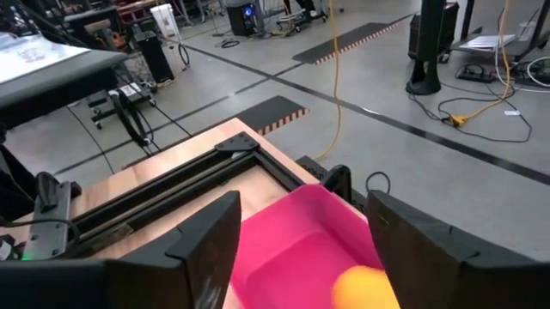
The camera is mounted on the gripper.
Question: Is the red bin located at (x=292, y=236) too far for the gripper's fingertips, given they can travel 10 centimetres at most? True or false?
Answer: true

Question: Is the gripper positioned left of the orange fruit located at (x=365, y=287)? True or false?
Answer: true

Question: depth relative to the camera, the orange fruit located at (x=365, y=287) vs the red bin located at (x=292, y=236): farther or closer?
Answer: closer

Question: Considering only the image's vertical axis, to reach the red bin located at (x=292, y=236), which way does the orange fruit located at (x=365, y=287) need to move?
Answer: up

